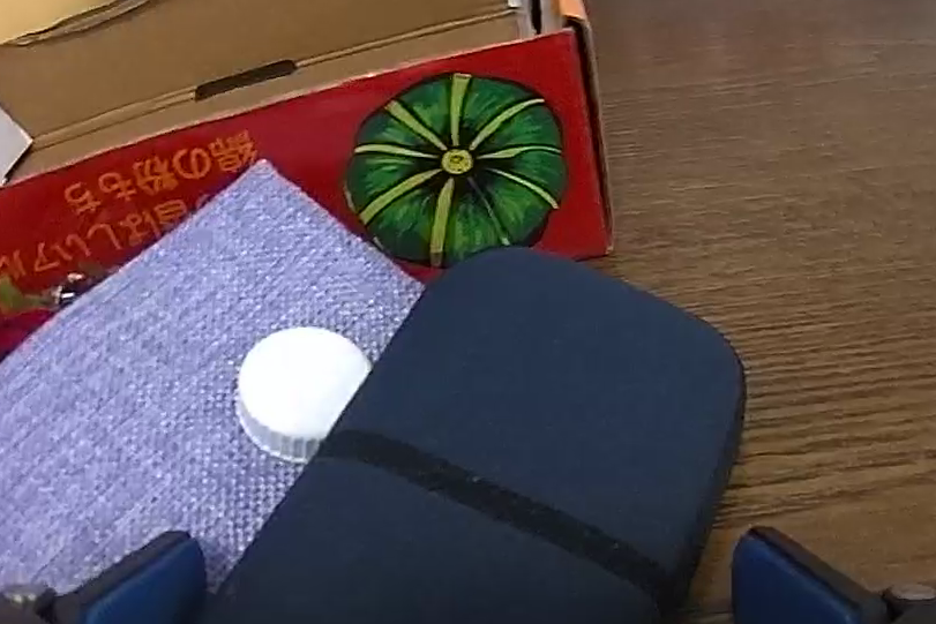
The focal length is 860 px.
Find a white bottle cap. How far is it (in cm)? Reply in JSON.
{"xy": [299, 380], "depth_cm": 17.5}
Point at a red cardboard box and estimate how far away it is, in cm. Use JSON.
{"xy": [331, 51], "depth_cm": 42.3}
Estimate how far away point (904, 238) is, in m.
0.220
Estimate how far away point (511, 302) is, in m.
0.173
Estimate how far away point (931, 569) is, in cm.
14.5
